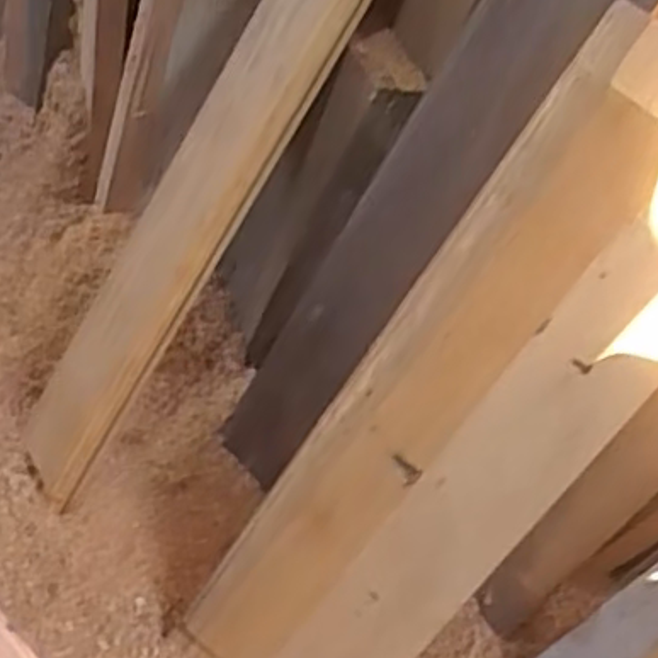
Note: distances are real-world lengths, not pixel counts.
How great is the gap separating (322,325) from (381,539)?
0.229 metres

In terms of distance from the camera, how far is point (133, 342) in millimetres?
1034

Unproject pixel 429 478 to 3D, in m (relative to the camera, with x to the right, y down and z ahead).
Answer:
(0.085, 0.127, 0.861)

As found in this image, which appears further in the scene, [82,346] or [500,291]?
[82,346]

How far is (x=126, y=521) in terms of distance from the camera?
3.618 ft

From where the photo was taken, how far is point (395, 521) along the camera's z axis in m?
0.885

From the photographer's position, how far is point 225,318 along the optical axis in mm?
1159

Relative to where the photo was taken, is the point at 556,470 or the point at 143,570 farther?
the point at 143,570

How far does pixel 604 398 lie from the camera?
2.592 feet

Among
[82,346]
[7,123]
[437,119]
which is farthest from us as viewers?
[7,123]

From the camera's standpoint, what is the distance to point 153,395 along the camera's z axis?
1.166 m

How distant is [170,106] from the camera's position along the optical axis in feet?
3.695

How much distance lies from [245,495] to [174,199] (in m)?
0.322

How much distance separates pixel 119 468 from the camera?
1.137 m

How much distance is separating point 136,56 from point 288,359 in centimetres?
36.6

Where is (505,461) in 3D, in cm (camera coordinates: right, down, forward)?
(14.5, 10.9, 83.0)

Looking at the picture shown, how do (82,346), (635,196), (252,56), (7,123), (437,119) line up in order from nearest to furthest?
(635,196)
(437,119)
(252,56)
(82,346)
(7,123)

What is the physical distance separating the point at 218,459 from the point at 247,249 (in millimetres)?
234

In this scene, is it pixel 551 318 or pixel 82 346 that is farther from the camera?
pixel 82 346

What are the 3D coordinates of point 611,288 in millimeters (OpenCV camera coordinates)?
(214, -31, 768)

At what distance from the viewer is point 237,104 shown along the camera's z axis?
38.81 inches

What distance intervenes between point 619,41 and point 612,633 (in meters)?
0.545

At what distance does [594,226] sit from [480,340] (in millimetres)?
127
